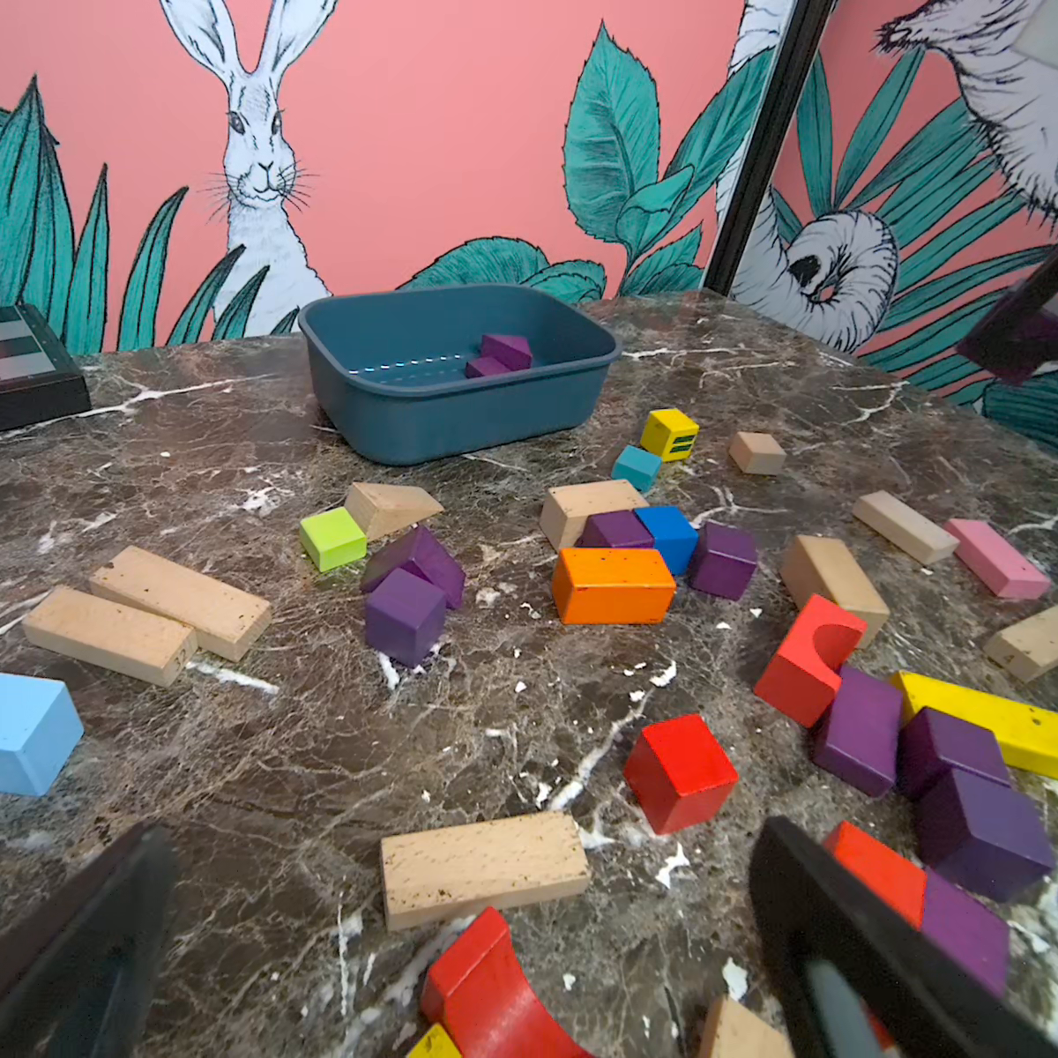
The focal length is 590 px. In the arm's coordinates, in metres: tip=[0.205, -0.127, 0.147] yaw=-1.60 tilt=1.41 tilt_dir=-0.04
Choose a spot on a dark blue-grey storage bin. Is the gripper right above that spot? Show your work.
Dark blue-grey storage bin: pixel (451, 413)
Where the gripper would land: below the image
Offset right in the image ≈ 0.005 m
Offset up in the image ≈ 0.326 m
Image right, in the arm's axes = (cos(yaw), sin(yaw)) = (cos(-1.60), sin(-1.60)) = (-0.029, -1.000)
Image up, in the arm's axes = (-sin(yaw), cos(yaw)) = (1.000, -0.029)
Move = offset right × image right + offset up × image up = 0.005 × (-0.029, -1.000) + 0.326 × (1.000, -0.029) = (0.326, -0.014) m
Goal = tip + move = (0.205, -0.127) + (0.326, -0.014) = (0.531, -0.141) m
Length of the move = √(0.326² + (-0.014)²) = 0.326 m
Lined up (within 0.02 m)? 0.326 ≥ 0.02, so no
